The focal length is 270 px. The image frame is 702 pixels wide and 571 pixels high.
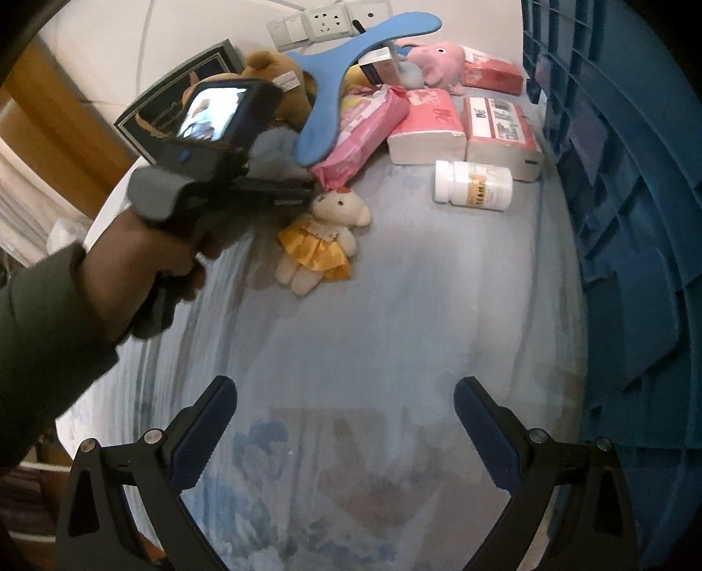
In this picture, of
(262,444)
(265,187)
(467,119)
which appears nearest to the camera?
(265,187)

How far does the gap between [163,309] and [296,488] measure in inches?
7.23

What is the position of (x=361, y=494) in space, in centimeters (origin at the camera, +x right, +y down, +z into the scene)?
(1.0, 16.8, 18.5)

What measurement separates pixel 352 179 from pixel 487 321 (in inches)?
8.39

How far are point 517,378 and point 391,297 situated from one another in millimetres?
138

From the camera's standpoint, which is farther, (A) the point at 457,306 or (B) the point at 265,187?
(A) the point at 457,306

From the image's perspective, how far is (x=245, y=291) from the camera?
0.268 meters

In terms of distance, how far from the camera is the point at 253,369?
0.238 meters

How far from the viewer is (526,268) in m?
0.231

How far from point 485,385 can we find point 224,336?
0.251 metres

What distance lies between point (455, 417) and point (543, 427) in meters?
0.090

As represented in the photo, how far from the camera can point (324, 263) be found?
0.782ft

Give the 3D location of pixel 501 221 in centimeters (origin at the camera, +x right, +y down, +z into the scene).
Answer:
(16.3, -7.9, 25.2)

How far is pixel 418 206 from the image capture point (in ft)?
0.894

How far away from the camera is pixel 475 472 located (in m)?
0.176

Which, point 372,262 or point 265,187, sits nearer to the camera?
point 265,187

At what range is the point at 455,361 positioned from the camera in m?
0.214

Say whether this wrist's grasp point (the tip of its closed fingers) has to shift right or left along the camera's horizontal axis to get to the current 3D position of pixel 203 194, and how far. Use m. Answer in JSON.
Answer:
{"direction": "left", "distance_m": 0.082}

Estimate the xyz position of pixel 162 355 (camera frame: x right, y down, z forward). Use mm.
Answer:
(-217, 70, 257)

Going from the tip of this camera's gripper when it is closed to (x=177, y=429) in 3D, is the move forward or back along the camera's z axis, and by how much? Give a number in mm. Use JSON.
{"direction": "back", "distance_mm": 60}

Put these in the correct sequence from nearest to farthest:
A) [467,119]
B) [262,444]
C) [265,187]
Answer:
[265,187]
[262,444]
[467,119]

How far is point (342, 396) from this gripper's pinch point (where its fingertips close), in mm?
102

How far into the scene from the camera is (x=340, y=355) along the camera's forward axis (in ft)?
0.758

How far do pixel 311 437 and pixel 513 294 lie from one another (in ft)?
0.738

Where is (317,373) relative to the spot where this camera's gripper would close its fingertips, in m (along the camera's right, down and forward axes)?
(-0.029, 0.031, 0.099)

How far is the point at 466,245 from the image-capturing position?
0.817 feet

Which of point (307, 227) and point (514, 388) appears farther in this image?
point (307, 227)
